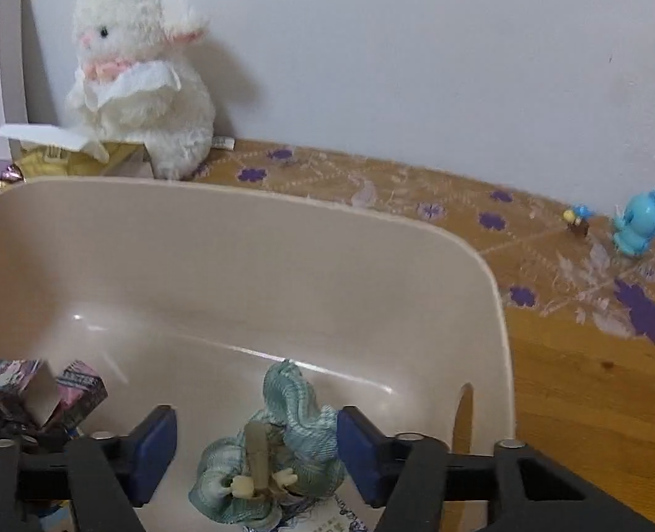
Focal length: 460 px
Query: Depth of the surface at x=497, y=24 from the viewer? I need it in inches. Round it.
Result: The z-distance from the camera to the surface at x=497, y=24 is 16 in.
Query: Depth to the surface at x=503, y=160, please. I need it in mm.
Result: From where the picture was taken, the surface at x=503, y=160 is about 485 mm away.
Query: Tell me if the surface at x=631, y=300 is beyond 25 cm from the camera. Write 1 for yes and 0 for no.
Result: 1
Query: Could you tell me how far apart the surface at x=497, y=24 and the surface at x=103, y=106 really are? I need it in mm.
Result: The surface at x=103, y=106 lies at a distance from the surface at x=497, y=24 of about 391 mm.
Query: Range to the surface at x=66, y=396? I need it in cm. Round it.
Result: Looking through the camera, the surface at x=66, y=396 is about 22 cm away.
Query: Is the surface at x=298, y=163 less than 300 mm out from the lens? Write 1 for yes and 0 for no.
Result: 0
